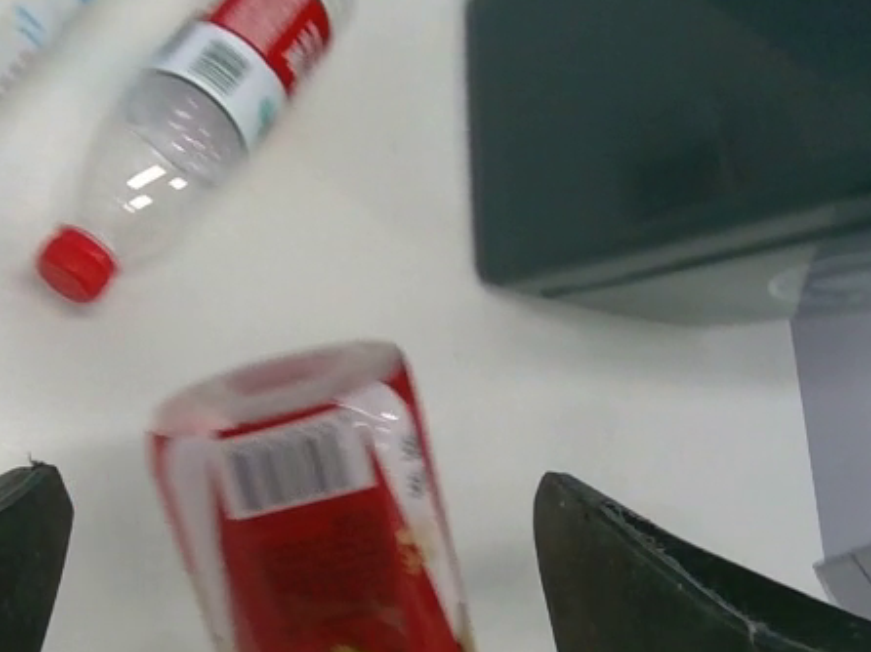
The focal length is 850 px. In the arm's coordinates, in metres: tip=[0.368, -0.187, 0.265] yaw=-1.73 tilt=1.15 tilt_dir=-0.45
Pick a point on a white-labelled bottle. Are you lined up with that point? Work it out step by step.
White-labelled bottle: at (217, 86)
Spot straight below the gripper: (203, 493)
Error right in the image ≈ 0.070 m
Error up in the image ≈ 0.191 m
Image right, in the arm's axes = (cos(yaw), sin(yaw)) = (cos(-1.73), sin(-1.73)) = (-0.159, -0.987)
Image up, in the arm's axes = (-sin(yaw), cos(yaw)) = (0.987, -0.159)
Move = error right * image right + error up * image up = 0.070 * (-0.159, -0.987) + 0.191 * (0.987, -0.159) = (0.177, -0.099) m
New position = tip + move = (0.368, -0.187) + (0.177, -0.099) = (0.545, -0.286) m
Length of the move = sqrt(0.177^2 + (-0.099)^2) = 0.203 m
Lined up (within 0.02 m)? 0.203 >= 0.02, so no
